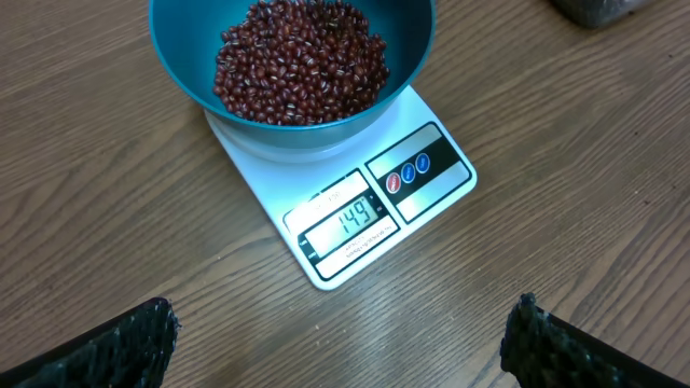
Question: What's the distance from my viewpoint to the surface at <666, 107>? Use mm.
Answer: 322

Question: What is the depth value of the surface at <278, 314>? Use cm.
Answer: 24.8

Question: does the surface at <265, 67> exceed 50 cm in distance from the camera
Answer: No.

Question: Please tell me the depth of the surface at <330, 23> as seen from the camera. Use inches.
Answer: 10.1

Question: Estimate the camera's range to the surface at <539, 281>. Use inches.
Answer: 10.5

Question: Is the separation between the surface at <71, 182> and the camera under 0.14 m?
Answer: No.

